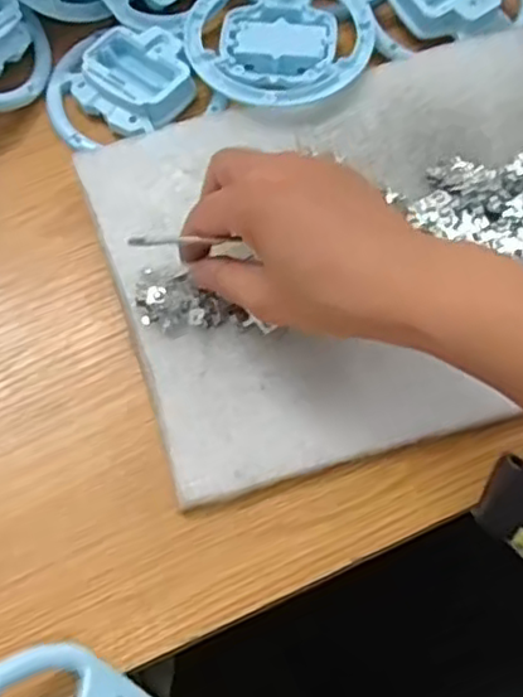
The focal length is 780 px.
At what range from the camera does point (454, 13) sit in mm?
445

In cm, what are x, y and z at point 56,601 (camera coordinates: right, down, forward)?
(-8.8, 10.9, 33.0)

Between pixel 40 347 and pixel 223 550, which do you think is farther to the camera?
pixel 40 347

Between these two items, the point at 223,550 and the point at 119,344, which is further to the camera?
the point at 119,344

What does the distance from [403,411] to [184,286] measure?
12.0cm

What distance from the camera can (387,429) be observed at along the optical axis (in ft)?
1.182

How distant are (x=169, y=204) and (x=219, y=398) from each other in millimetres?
114

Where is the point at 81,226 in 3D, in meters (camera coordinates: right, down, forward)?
(-0.096, -0.065, 0.411)

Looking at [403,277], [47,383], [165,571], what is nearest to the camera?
[403,277]

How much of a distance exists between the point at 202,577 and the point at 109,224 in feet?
0.605

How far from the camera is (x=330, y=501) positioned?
35.3cm

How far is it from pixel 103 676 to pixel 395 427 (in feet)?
0.539

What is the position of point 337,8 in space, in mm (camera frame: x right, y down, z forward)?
(43, -198, 460)

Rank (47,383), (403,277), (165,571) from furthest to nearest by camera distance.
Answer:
(47,383)
(165,571)
(403,277)

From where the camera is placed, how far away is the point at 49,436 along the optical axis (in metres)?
0.362

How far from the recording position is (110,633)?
12.80 inches

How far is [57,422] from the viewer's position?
1.198 ft

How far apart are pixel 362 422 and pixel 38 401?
154 millimetres

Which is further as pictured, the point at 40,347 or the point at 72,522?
the point at 40,347

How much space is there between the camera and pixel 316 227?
30.1 centimetres

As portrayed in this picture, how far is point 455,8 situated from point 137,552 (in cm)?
34.1

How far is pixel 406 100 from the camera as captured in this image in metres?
0.437

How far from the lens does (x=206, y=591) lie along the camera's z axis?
0.334 metres
